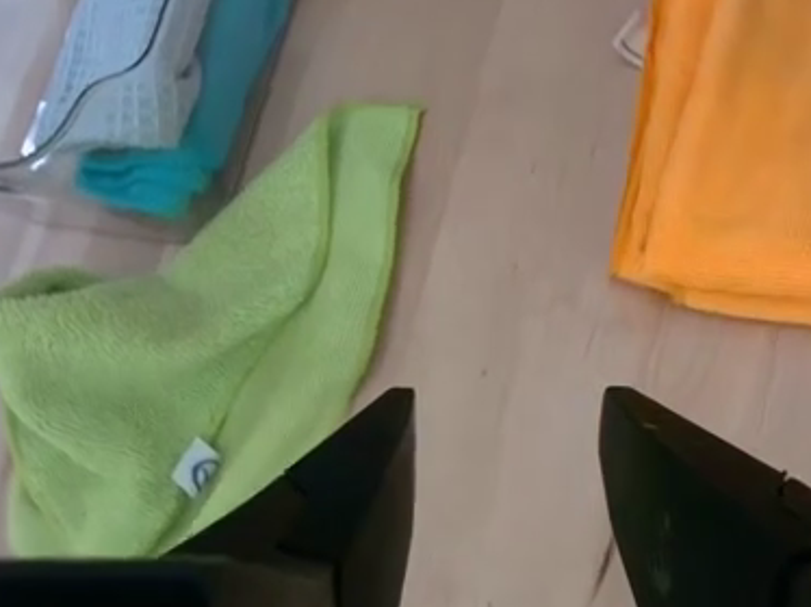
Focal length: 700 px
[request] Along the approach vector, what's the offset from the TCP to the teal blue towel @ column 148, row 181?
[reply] about 0.227m
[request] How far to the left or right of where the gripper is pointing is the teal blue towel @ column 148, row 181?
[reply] left by 0.146m
